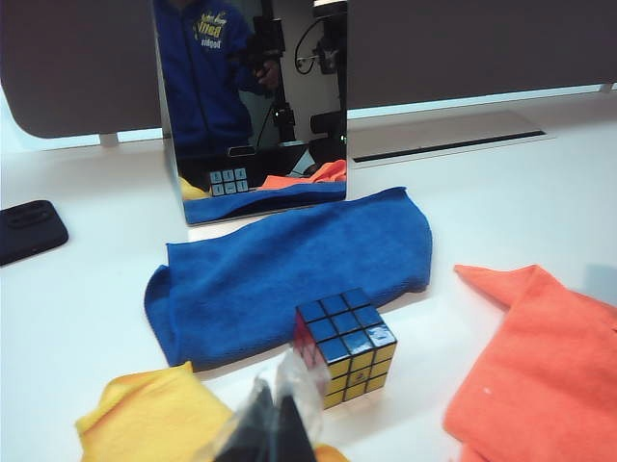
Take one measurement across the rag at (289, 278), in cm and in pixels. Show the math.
Physical size ~ 29.5 cm
Edge pixels: (147, 318), (432, 239)
Size in the image = sqrt((432 - 147)**2 + (318 - 239)**2) = 296 px
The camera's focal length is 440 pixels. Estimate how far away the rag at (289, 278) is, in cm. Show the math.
Distance = focal length * physical size / size in the image = 440 * 29.5 / 296 = 43.9 cm
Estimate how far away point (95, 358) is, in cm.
35.0
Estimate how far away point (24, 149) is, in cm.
58.8
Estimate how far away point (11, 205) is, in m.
0.49
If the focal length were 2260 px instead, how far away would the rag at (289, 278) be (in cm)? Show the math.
Distance = focal length * physical size / size in the image = 2260 * 29.5 / 296 = 225.2 cm
